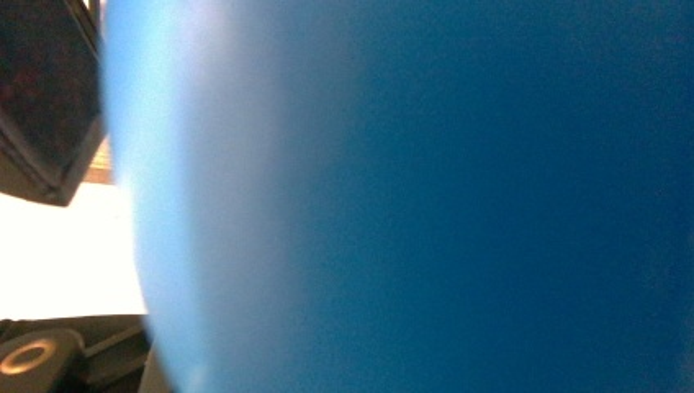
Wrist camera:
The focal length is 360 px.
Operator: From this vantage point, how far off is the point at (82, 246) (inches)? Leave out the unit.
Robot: 47.2
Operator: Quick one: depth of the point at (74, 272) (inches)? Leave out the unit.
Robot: 44.3
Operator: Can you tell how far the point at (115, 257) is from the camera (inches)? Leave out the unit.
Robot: 45.5
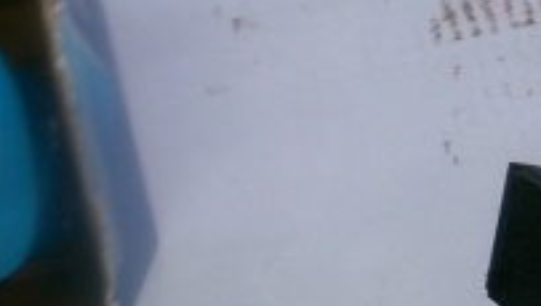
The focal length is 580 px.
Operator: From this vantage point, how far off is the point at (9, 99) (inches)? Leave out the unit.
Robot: 6.8
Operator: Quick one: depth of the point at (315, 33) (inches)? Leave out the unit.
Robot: 13.6
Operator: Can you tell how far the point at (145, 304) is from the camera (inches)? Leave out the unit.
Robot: 13.3
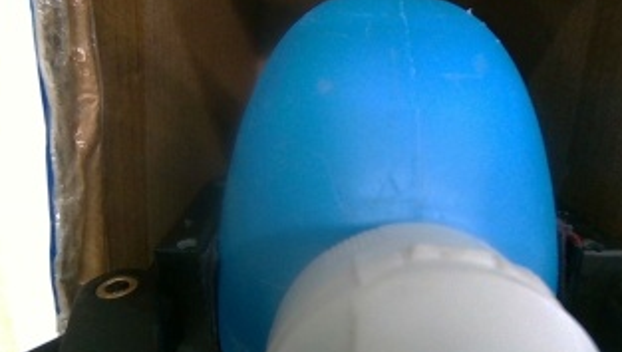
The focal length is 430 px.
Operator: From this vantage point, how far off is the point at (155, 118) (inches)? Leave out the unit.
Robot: 3.2
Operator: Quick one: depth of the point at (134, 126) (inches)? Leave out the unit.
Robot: 2.9
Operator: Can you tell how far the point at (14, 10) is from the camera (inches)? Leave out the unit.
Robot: 9.1
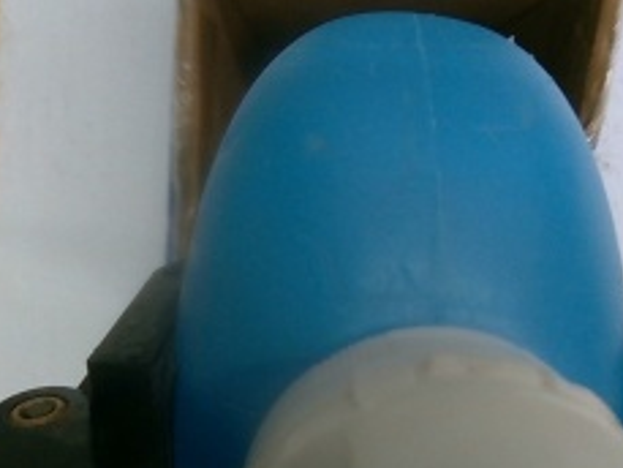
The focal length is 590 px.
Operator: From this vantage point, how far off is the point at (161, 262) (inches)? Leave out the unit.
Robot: 12.4
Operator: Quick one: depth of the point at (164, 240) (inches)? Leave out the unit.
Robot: 12.4
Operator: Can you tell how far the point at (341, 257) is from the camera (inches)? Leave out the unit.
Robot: 2.7
